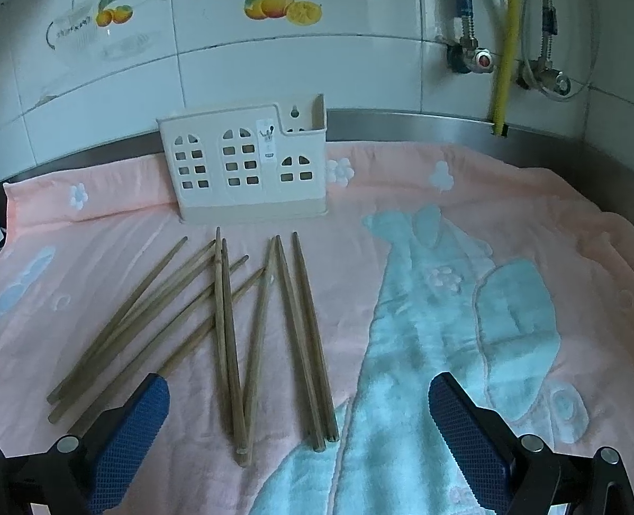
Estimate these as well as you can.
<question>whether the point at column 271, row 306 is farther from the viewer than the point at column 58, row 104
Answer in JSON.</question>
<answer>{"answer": false}</answer>
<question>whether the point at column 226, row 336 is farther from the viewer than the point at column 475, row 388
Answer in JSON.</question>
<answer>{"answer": true}</answer>
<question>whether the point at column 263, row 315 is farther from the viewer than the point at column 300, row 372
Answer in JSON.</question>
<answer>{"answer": true}</answer>
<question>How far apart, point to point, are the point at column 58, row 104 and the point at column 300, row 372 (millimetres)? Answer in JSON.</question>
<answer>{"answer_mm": 560}</answer>
